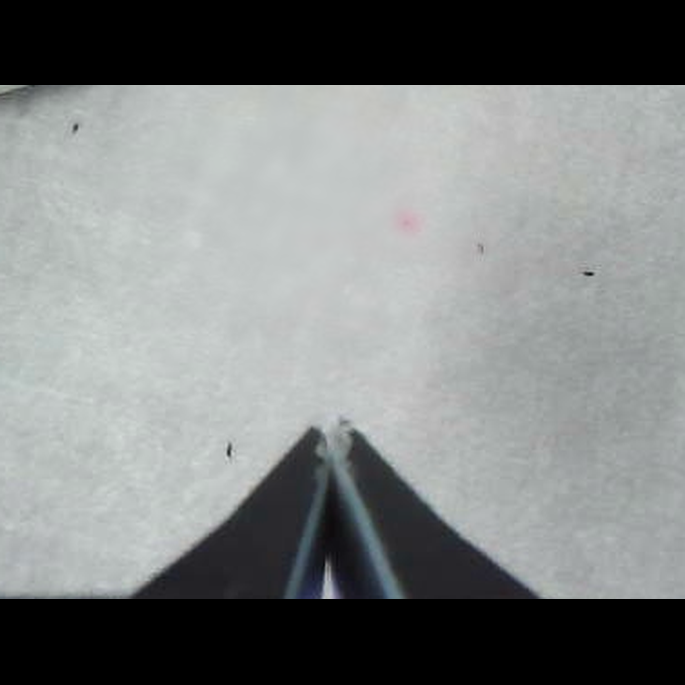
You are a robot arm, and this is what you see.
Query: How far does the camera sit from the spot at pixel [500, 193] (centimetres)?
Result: Approximately 39.5 centimetres
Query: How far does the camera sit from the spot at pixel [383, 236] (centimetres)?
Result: Approximately 38.2 centimetres
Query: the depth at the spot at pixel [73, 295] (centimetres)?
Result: Approximately 35.6 centimetres
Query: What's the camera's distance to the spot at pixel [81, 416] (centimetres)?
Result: Approximately 34.4 centimetres
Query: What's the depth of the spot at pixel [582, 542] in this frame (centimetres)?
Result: Approximately 35.6 centimetres
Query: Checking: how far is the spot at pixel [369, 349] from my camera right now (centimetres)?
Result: Approximately 36.7 centimetres
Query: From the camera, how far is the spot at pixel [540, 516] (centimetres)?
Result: Approximately 35.7 centimetres
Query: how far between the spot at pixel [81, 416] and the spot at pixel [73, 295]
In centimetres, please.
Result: Approximately 5.4 centimetres
